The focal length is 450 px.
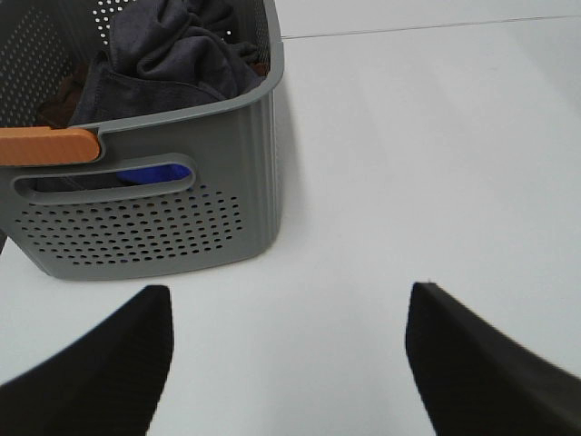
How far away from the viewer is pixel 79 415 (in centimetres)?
6.9

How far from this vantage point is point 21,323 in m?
0.395

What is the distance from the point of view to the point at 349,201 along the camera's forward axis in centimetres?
47.8

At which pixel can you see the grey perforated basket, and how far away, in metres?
(146, 228), 0.359 metres

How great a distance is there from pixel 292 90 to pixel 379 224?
251mm

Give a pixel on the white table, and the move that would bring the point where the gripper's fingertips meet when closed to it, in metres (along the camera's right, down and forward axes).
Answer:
[408,136], offset (0.145, -0.106, 0.422)

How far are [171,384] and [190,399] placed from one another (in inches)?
0.79

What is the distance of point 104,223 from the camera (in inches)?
13.64

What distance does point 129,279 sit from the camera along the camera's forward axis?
421mm

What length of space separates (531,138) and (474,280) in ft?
0.736

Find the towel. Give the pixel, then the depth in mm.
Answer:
[173, 54], 479 mm

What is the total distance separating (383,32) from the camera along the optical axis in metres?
0.707

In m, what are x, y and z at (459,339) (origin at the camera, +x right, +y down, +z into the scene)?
(0.034, 0.028, 0.090)

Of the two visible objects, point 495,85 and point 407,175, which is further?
point 495,85

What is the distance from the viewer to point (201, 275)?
0.422 m

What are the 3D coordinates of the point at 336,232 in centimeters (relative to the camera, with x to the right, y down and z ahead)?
(4.8, 3.4, 45.1)

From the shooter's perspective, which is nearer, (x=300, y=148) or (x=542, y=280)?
(x=542, y=280)

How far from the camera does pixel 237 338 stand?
1.245 feet

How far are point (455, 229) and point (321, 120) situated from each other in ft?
0.708

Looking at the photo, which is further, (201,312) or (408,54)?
(408,54)
